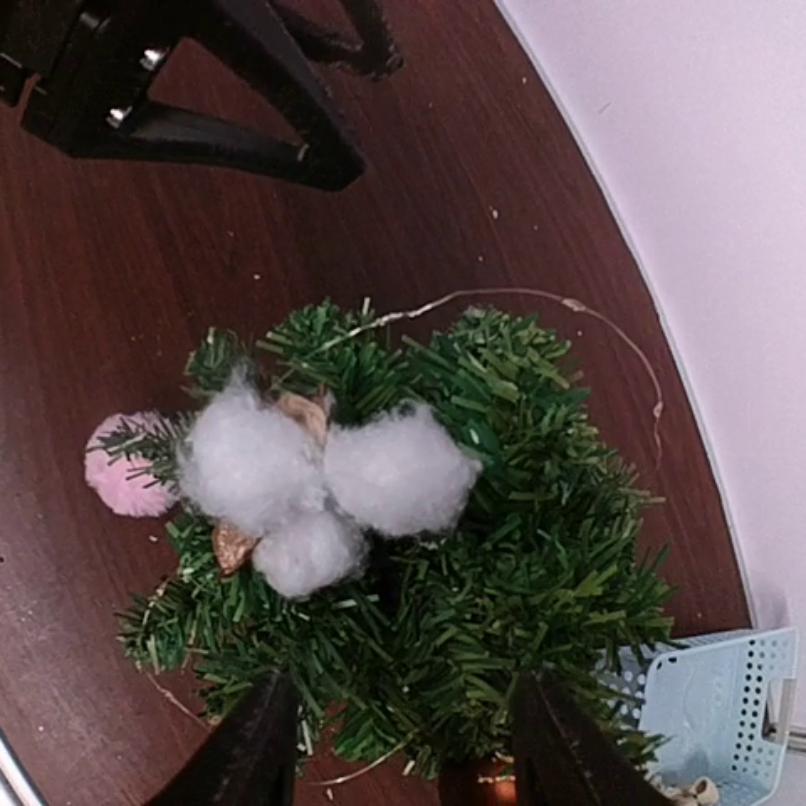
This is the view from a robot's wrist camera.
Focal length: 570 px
To shove the fluffy pink pom-pom toward the middle of the image, which side of it do you press on, left or right? left
If the fluffy pink pom-pom were mistakenly moved to exactly where the white puff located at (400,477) is, would it shift to the left or right? right
Towing the fluffy pink pom-pom and the white puff away from the lens together, is the white puff the trailing one? yes
If they were exactly equal in size, which would fill less of the frame: the white puff or the fluffy pink pom-pom? the fluffy pink pom-pom
